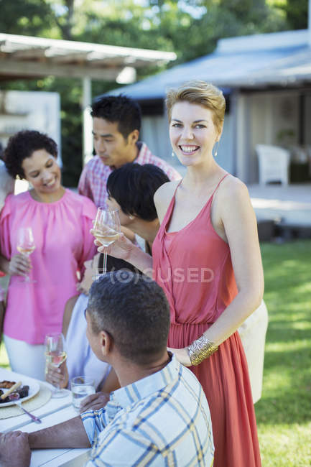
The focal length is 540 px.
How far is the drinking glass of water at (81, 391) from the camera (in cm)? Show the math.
Opposite edges: (91, 384), (73, 406)
True span ≈ 12.2 cm
Span in pixels = √((91 − 73)² + (406 − 384)²) = 28 px
Depth = focal length × true span ÷ span in pixels = 540 × 12.2 ÷ 28 = 235.3 cm
